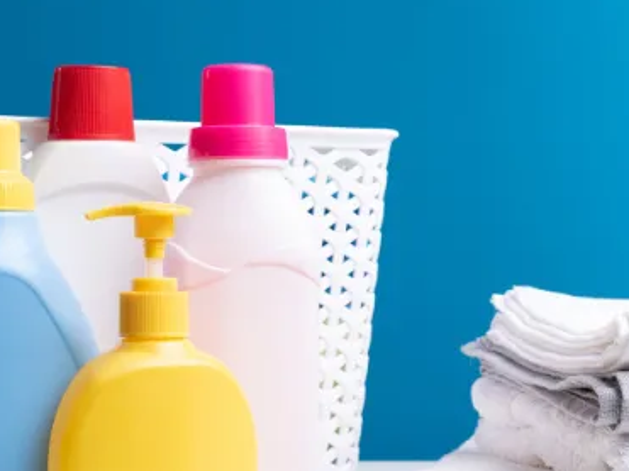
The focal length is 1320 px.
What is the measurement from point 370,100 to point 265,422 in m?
0.55

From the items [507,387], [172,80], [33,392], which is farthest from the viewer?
[172,80]

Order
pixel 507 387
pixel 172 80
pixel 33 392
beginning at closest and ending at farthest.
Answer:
pixel 33 392
pixel 507 387
pixel 172 80

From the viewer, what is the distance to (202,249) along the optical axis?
76cm

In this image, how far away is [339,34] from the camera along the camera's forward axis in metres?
1.25

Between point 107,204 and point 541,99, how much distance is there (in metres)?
0.62

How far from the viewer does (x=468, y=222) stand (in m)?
1.27

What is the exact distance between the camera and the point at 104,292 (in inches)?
30.6

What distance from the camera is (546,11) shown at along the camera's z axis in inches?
50.0

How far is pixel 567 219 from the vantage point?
128 centimetres

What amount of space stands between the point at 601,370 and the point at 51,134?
0.34 metres

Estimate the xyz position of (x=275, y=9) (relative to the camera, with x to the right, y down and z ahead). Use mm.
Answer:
(-36, -212, 1241)

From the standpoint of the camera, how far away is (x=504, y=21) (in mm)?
1269

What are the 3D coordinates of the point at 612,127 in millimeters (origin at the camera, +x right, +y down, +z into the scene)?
(289, -104, 1276)

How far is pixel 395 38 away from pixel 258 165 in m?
0.52

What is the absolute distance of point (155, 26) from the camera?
4.03 feet

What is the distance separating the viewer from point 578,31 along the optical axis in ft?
4.17

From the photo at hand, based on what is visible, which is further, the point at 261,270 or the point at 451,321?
the point at 451,321

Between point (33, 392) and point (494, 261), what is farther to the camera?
point (494, 261)

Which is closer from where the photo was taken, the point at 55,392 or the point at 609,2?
the point at 55,392

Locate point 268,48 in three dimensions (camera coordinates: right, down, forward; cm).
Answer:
(-4, -18, 124)

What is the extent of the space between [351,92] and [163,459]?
0.66 metres

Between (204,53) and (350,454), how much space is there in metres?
0.44
